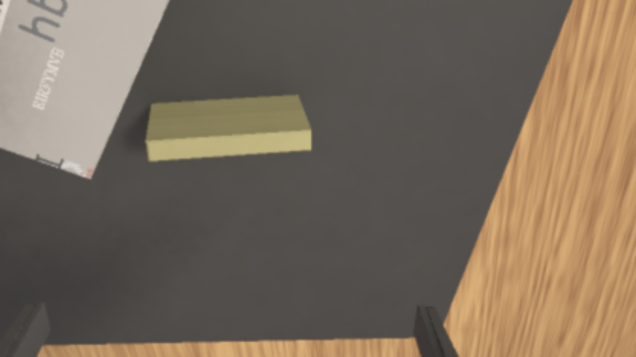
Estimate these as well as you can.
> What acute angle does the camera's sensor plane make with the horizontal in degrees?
36°
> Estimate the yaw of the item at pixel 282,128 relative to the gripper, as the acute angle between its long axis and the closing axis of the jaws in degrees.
1°
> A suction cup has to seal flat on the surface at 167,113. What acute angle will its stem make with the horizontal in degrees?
0°
